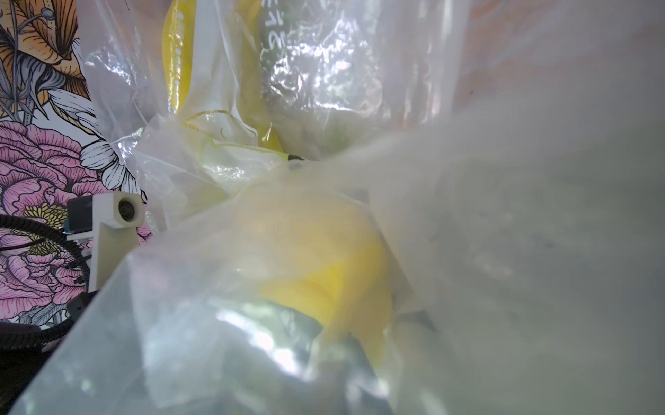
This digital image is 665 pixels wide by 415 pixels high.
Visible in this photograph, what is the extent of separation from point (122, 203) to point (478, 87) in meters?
0.291

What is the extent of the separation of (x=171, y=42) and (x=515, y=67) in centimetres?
17.9

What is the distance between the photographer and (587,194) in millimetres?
77

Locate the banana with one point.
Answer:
(342,273)

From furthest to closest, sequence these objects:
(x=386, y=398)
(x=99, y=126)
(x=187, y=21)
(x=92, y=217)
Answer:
(x=99, y=126) > (x=92, y=217) > (x=187, y=21) > (x=386, y=398)

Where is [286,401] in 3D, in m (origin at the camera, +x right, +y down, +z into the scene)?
(-0.011, 0.048, 0.064)

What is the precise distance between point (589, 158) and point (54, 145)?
26.69 inches

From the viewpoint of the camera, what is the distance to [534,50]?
0.079m

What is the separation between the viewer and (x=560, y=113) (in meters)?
0.078

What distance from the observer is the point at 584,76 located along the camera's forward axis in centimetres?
7.2

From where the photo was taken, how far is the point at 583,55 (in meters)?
0.071

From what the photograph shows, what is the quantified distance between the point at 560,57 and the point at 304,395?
126 mm

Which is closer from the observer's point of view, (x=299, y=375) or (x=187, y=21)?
(x=299, y=375)

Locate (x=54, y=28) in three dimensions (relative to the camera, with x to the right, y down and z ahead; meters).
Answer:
(-0.443, -0.288, 0.381)

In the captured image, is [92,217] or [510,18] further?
[92,217]

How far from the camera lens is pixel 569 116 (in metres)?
0.076

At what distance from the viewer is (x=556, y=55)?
7.6cm

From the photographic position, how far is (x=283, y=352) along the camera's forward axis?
0.073m
